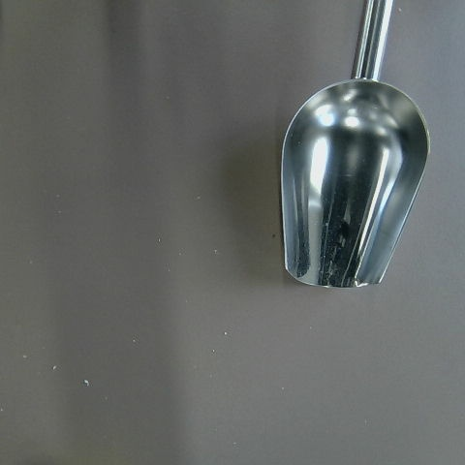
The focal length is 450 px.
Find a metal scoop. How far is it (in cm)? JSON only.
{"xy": [356, 140], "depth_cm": 30.8}
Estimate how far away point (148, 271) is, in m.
0.340
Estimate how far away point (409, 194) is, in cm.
30.7
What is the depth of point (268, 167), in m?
0.336
